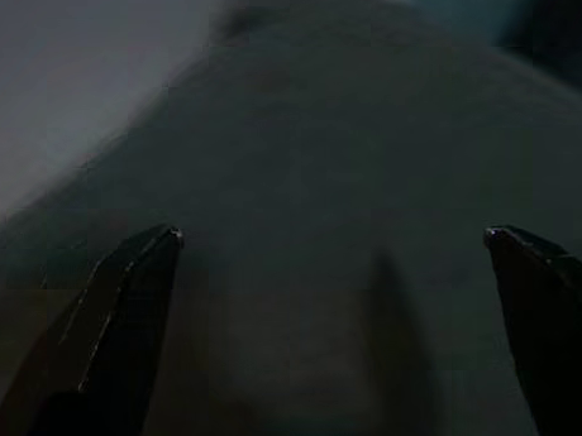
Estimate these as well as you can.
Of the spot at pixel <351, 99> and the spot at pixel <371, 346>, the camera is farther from the spot at pixel <351, 99>.
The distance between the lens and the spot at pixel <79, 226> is 0.140m.
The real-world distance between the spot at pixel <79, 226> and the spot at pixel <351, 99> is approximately 0.103m.
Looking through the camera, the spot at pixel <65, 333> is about 0.074m away.
